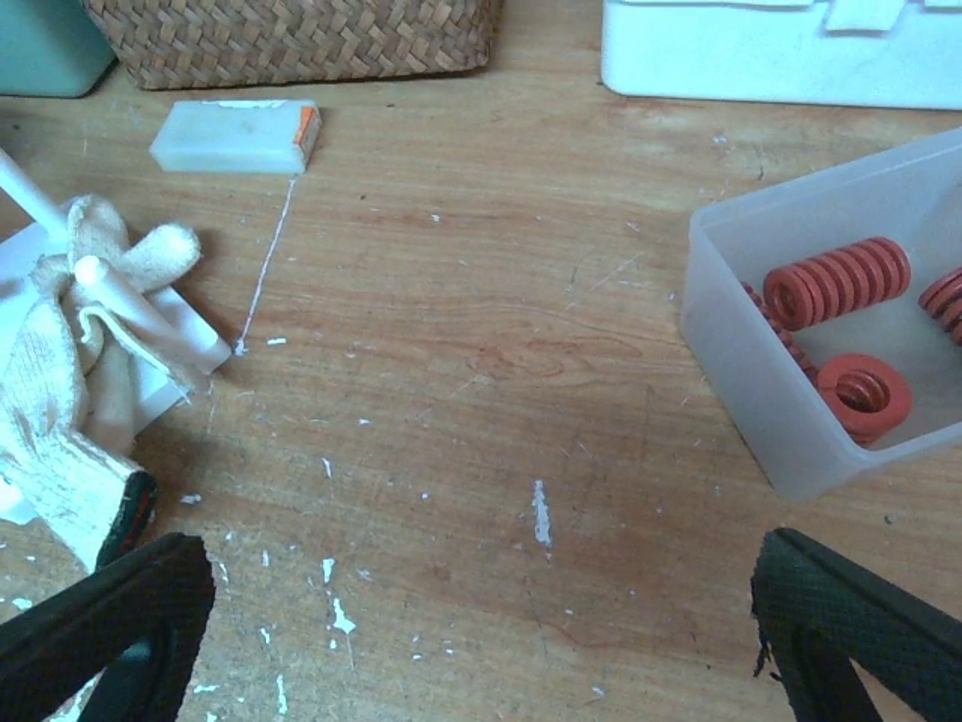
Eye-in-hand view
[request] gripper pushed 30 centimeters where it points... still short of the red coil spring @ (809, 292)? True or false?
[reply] false
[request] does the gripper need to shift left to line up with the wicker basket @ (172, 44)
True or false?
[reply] true
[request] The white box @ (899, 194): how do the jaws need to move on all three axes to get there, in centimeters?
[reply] right by 18.0, up by 2.3 and forward by 18.9
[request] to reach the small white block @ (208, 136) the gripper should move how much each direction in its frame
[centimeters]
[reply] left by 17.2, up by 3.4 and forward by 30.8
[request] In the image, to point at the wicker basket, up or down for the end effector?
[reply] up
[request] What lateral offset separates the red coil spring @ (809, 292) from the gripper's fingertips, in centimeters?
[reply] right by 13.9
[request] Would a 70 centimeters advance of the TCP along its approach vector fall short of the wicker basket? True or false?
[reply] false
